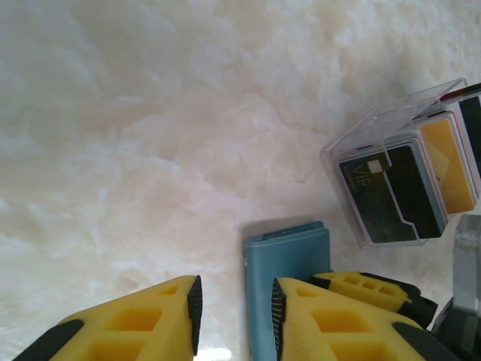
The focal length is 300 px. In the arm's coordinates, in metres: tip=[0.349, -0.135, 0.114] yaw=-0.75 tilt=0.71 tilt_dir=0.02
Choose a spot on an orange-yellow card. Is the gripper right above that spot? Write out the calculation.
Orange-yellow card: at (447, 161)
Going straight down, the gripper lands at: (150, 241)
Offset right in the image ≈ 0.214 m
Offset up in the image ≈ 0.055 m
Image right, in the arm's axes = (cos(yaw), sin(yaw)) = (cos(-0.75), sin(-0.75)) = (0.732, -0.682)
Image up, in the arm's axes = (-sin(yaw), cos(yaw)) = (0.682, 0.732)
Move = offset right × image right + offset up × image up = 0.214 × (0.732, -0.682) + 0.055 × (0.682, 0.732) = (0.194, -0.106) m
New position = tip + move = (0.349, -0.135) + (0.194, -0.106) = (0.543, -0.241) m
Distance to move = √(0.194² + (-0.106)²) = 0.221 m
Lined up (within 0.02 m)? 0.221 ≥ 0.02, so no
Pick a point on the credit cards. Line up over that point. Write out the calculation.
Credit cards: at (387, 192)
Going straight down, the gripper lands at: (150, 241)
Offset right in the image ≈ 0.176 m
Offset up in the image ≈ 0.031 m
Image right, in the arm's axes = (cos(yaw), sin(yaw)) = (cos(-0.75), sin(-0.75)) = (0.732, -0.682)
Image up, in the arm's axes = (-sin(yaw), cos(yaw)) = (0.682, 0.732)
Move = offset right × image right + offset up × image up = 0.176 × (0.732, -0.682) + 0.031 × (0.682, 0.732) = (0.150, -0.097) m
New position = tip + move = (0.349, -0.135) + (0.150, -0.097) = (0.499, -0.232) m
Distance to move = √(0.150² + (-0.097)²) = 0.179 m
Lined up before the move (within 0.02 m)? 0.179 ≥ 0.02, so no
